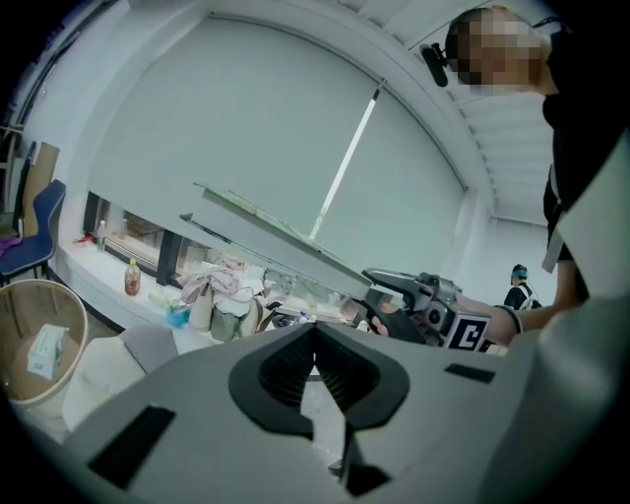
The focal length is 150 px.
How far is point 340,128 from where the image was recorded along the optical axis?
70.7 centimetres

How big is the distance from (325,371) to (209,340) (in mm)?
858

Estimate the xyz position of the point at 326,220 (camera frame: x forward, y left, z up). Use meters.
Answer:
(0.840, -0.063, 0.175)

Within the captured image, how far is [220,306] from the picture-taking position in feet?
2.053

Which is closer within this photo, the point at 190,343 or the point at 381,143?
the point at 190,343

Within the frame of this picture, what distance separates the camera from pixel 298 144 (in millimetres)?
694

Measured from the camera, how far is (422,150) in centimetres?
77.0

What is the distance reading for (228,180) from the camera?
63.9cm

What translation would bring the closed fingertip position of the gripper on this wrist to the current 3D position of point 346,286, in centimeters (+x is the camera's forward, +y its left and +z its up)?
(7.3, -3.2, 0.8)

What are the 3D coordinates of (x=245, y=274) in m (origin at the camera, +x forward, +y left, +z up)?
(1.077, 0.537, -0.176)

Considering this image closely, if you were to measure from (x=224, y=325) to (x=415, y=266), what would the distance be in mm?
1257

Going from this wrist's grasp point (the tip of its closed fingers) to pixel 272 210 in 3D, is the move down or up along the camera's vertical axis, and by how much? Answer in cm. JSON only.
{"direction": "up", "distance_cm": 26.0}

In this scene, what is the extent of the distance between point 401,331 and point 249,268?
1.117m

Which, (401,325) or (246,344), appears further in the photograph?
(401,325)

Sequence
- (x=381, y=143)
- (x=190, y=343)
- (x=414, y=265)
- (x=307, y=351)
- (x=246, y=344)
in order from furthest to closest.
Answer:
(x=414, y=265) > (x=381, y=143) > (x=190, y=343) > (x=307, y=351) > (x=246, y=344)

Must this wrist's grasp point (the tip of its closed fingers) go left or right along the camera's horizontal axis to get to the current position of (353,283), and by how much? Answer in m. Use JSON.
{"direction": "right", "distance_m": 0.042}

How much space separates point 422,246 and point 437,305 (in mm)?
989

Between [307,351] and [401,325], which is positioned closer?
[307,351]

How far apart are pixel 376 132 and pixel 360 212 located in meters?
0.519

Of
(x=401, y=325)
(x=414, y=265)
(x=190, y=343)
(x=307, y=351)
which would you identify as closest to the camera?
(x=307, y=351)

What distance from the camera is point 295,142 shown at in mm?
689

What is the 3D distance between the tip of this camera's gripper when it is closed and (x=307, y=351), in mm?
28

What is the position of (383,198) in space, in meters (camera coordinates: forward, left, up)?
(0.831, -0.415, 0.324)

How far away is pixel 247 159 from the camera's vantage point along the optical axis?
0.635 m

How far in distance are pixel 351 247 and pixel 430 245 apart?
24.95 inches

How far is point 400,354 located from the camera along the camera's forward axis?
0.201 ft

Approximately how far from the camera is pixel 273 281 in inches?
48.61
